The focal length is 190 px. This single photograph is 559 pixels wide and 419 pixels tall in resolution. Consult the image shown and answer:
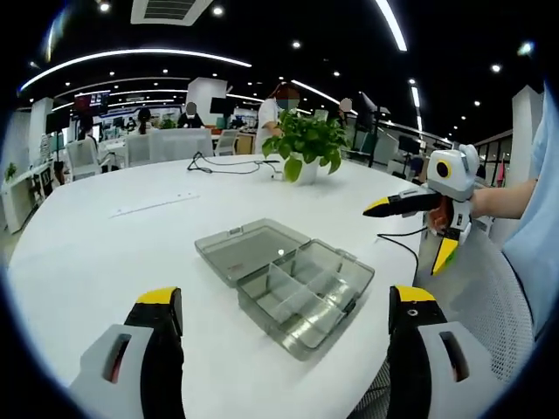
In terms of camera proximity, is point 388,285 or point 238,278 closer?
point 238,278

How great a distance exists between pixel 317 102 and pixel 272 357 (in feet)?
19.535

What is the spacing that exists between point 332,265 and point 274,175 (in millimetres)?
562

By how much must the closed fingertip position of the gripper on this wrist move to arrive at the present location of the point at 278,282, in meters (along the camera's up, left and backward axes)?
(-0.037, 0.011, -0.107)

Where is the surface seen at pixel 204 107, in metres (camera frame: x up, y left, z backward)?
(2.991, 2.361, -4.530)

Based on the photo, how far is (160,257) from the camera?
0.252 meters

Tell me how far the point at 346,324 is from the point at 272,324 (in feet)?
0.358

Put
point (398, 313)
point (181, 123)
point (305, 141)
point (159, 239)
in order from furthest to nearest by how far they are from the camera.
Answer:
point (181, 123)
point (305, 141)
point (159, 239)
point (398, 313)

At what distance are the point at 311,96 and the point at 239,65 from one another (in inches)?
92.50

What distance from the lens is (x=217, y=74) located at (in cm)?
413.0

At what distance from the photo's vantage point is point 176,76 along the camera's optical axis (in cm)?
359.5

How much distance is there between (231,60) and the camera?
132.87 inches

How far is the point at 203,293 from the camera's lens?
8.40 inches

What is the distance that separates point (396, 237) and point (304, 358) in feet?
1.316

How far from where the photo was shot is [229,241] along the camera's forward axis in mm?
292

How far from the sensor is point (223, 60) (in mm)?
3368

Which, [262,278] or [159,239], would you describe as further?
[159,239]

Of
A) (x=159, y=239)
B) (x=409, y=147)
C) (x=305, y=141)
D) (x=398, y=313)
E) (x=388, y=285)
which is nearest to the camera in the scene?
(x=398, y=313)

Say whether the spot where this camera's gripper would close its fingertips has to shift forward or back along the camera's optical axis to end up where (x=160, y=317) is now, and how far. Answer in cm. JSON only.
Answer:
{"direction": "back", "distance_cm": 5.5}

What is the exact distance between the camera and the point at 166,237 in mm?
304

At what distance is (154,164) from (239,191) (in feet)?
2.100

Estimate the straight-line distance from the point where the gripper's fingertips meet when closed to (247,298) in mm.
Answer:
84

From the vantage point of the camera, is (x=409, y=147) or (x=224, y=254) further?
(x=409, y=147)

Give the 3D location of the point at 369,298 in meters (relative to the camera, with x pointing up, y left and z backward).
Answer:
(-0.140, -0.131, -0.238)

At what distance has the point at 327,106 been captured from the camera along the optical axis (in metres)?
4.907

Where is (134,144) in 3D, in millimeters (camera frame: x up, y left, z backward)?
(605, 1415, -1240)

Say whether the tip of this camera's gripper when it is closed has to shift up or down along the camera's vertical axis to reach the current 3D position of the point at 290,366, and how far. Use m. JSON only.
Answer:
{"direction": "down", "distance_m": 0.107}
